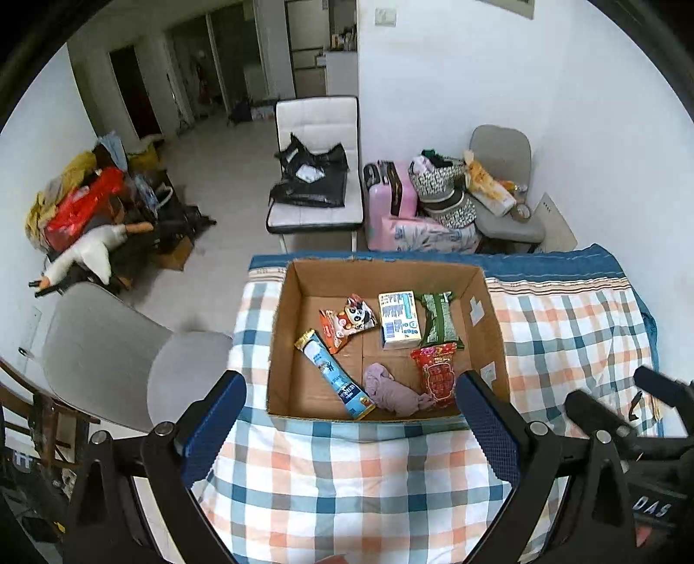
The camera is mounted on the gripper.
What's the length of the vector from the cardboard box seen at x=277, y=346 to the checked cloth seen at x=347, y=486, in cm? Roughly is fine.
About 24 cm.
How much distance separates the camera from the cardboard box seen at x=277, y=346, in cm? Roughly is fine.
About 37 cm.
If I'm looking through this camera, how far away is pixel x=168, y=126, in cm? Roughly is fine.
About 287 cm.
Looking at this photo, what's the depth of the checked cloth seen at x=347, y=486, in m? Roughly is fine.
About 0.32 m.
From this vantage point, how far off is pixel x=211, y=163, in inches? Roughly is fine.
About 90 in.
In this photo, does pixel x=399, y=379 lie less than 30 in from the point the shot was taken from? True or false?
True.
